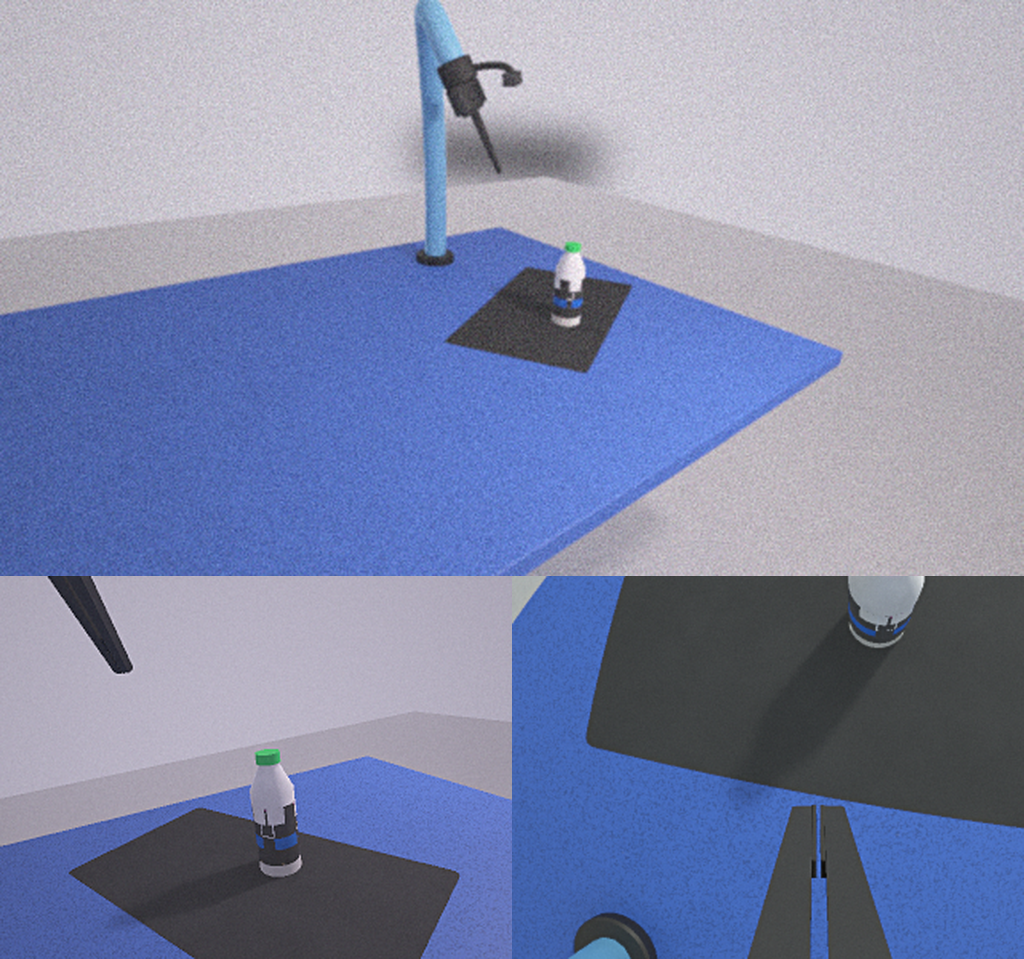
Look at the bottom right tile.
Q: Measure the gap from the fingertips to the bottle. Give it in inches. Just the number.
A: 8
